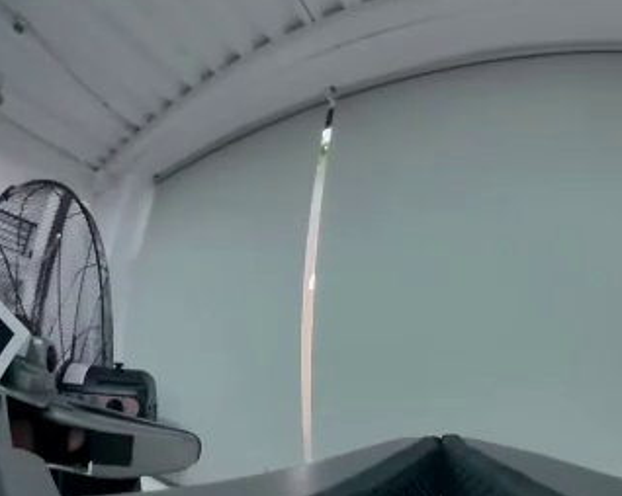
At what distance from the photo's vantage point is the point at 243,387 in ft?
5.021

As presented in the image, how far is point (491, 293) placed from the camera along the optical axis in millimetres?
952

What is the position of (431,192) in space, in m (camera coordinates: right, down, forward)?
(0.528, -0.268, 1.276)

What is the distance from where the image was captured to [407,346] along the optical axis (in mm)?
1080

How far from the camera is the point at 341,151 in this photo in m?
1.714

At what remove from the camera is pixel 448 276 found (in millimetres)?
1083

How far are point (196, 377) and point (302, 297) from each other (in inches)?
35.37

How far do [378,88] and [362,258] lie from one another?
3.790 ft

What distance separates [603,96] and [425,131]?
38.17 inches

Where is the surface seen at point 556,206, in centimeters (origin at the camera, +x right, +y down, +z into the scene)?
(95.4, -20.8, 91.3)

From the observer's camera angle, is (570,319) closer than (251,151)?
Yes

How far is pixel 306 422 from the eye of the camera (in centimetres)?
124.8

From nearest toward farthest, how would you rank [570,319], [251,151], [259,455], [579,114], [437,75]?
[570,319]
[579,114]
[259,455]
[437,75]
[251,151]

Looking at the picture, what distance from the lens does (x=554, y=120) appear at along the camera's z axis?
104.7cm

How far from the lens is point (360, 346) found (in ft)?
3.945

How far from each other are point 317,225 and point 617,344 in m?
1.459

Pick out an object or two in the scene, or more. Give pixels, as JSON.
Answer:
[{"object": "fan", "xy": [40, 266]}]

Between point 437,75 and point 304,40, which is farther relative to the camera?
point 304,40
